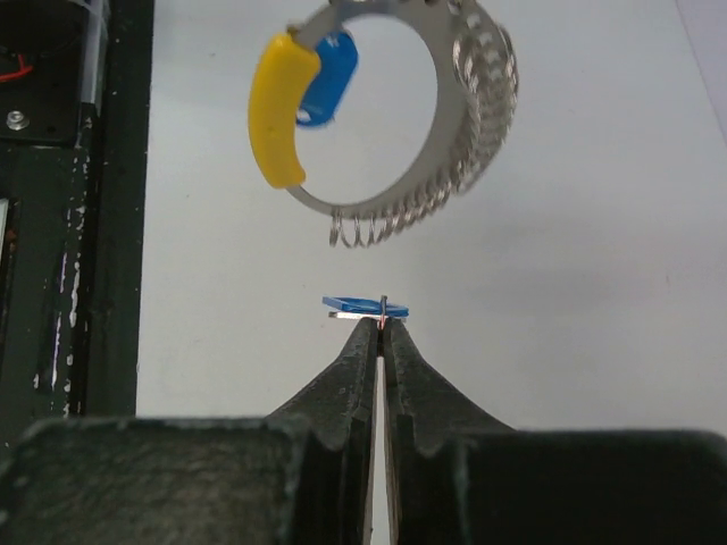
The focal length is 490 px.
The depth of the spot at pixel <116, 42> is 43.3 centimeters.
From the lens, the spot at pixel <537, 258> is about 48.0 centimeters away.
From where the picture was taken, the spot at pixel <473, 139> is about 17.3 centimeters away.
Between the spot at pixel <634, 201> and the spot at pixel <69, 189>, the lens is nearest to the spot at pixel <69, 189>.
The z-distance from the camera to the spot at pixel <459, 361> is 42.0 centimeters.
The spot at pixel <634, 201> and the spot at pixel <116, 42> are 55.1 centimeters apart.
